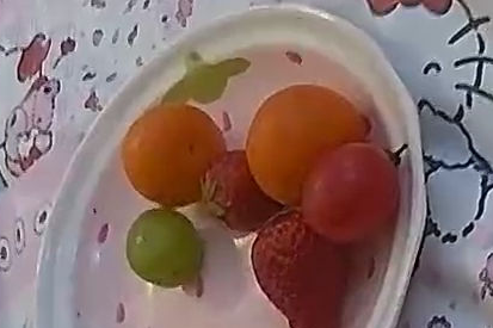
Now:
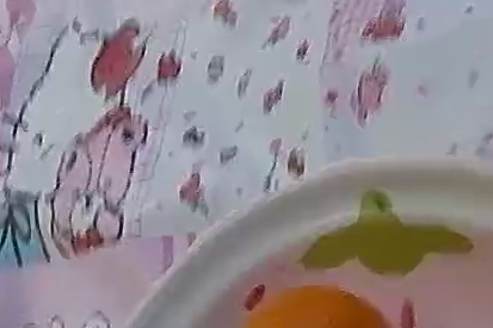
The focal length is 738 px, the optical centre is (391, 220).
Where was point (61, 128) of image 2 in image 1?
[2, 111]
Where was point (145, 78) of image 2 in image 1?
[53, 57]
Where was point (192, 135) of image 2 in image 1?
[88, 75]
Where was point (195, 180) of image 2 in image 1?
[92, 96]
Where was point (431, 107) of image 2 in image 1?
[219, 2]
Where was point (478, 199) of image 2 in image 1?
[244, 32]
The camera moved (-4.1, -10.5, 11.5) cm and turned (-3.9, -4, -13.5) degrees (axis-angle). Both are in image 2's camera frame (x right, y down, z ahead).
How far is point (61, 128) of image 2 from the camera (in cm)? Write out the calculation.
Match in image 1: (2, 111)
Lens distortion: too large to triangulate
Depth by eye ≈ 30.2 cm
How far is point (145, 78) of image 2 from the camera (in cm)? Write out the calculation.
Match in image 1: (53, 57)
Lens distortion: too large to triangulate
Depth by eye ≈ 28.1 cm
